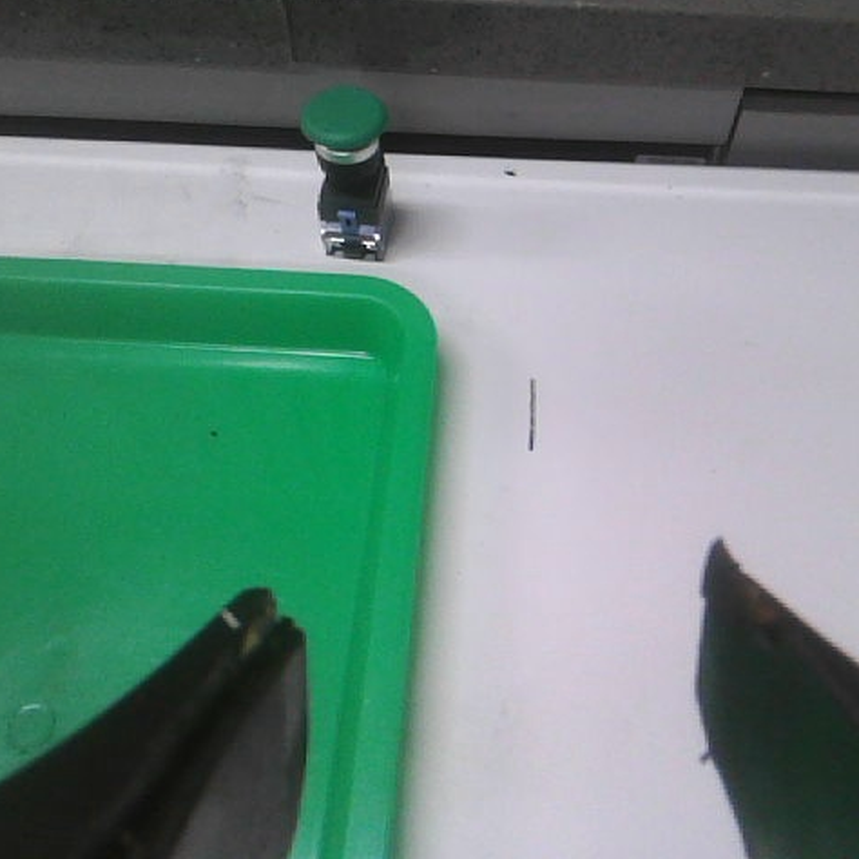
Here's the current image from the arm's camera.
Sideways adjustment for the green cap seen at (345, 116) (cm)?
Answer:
left by 6.3
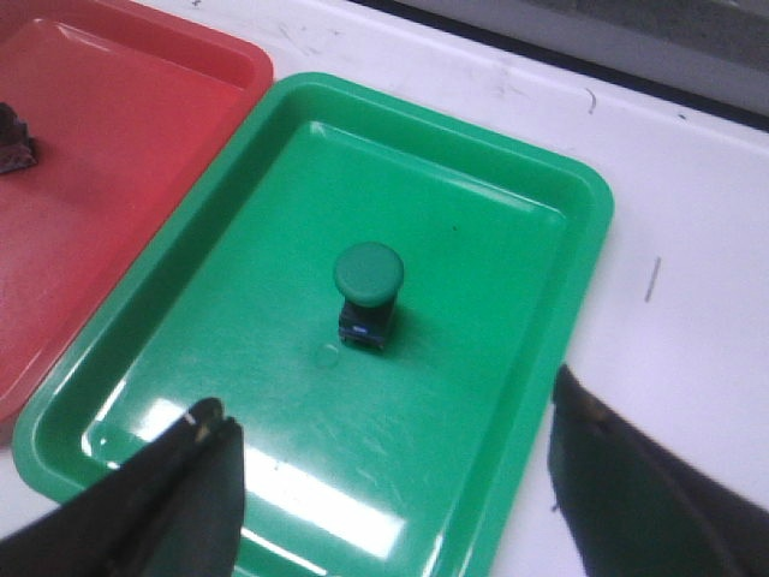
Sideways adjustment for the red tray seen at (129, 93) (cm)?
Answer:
left by 20.2
